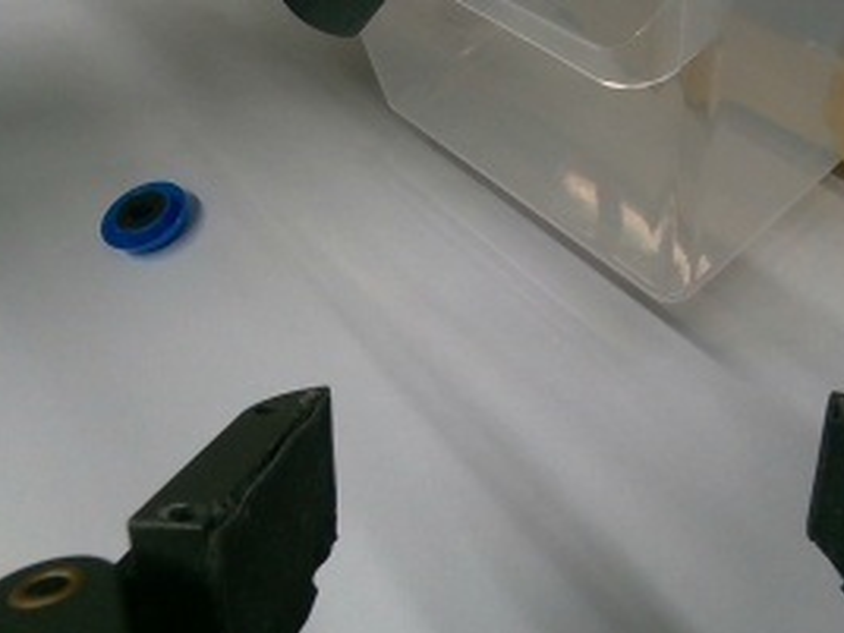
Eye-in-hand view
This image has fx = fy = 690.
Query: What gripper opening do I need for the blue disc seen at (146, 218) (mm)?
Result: ~29 mm
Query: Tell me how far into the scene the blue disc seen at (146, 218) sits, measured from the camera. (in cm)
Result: ~22.4 cm
